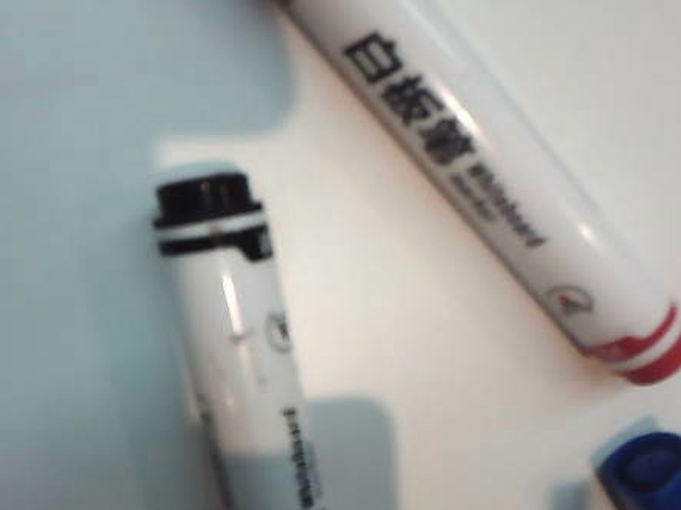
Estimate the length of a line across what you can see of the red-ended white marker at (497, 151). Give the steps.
Real size ≈ 1.5 cm
Endpoints: (447, 195), (530, 124)
Size in the image = √((530 − 447)² + (195 − 124)²) = 109 px
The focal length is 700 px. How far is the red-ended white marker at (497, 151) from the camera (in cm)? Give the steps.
Distance from the camera = focal length × real size ÷ size in the image = 700 × 1.5 ÷ 109 = 9.6 cm
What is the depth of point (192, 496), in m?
0.110
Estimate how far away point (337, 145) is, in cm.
10.5
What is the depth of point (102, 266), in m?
0.100
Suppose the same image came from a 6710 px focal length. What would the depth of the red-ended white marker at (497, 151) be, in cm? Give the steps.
Distance from the camera = focal length × real size ÷ size in the image = 6710 × 1.5 ÷ 109 = 92.3 cm
